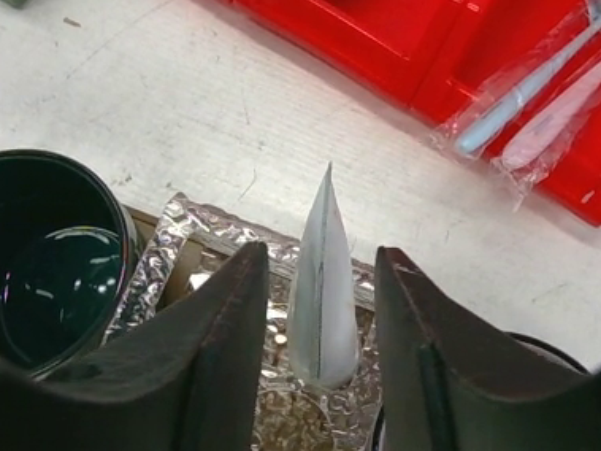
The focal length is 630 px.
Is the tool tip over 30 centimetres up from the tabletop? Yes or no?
no
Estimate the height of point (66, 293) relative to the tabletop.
approximately 3.0 centimetres
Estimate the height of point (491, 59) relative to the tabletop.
approximately 2.1 centimetres
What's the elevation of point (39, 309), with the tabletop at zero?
approximately 3.1 centimetres
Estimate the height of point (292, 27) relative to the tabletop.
approximately 3.3 centimetres
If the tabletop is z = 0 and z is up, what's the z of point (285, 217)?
approximately 0.0 centimetres
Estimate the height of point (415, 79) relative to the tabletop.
approximately 4.4 centimetres
